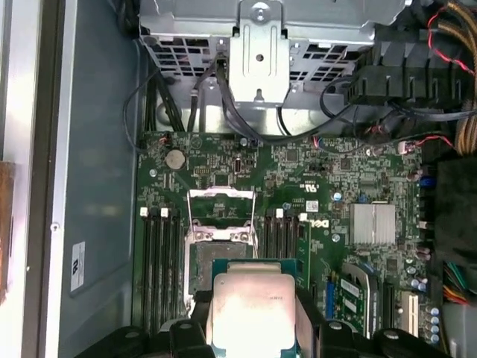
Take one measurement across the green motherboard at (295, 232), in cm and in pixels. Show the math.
Actual size ≈ 30.0 cm
Edges: (135, 232), (418, 232)
Apparent size = 418 − 135 = 283 px
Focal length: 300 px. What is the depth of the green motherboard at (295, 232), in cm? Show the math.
Depth = focal length × actual size ÷ apparent size = 300 × 30.0 ÷ 283 = 31.8 cm
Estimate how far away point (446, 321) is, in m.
0.304
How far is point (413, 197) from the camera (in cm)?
31.7
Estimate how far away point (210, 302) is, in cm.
13.6
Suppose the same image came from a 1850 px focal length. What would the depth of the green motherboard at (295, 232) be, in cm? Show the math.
Depth = focal length × actual size ÷ apparent size = 1850 × 30.0 ÷ 283 = 196.1 cm
